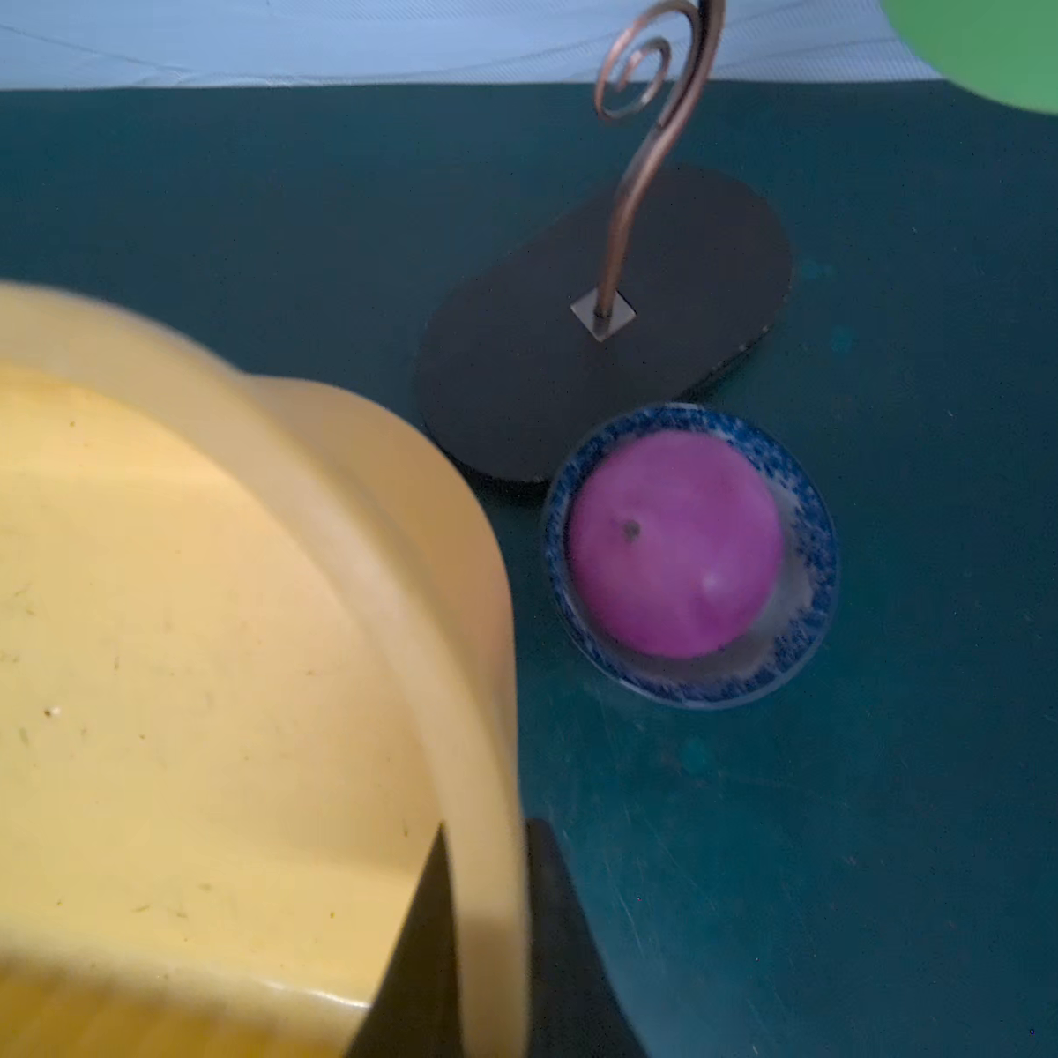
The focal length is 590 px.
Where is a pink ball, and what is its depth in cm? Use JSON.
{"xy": [672, 545], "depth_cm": 22.1}
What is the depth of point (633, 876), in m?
0.260
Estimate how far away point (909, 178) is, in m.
0.352
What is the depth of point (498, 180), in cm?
37.9
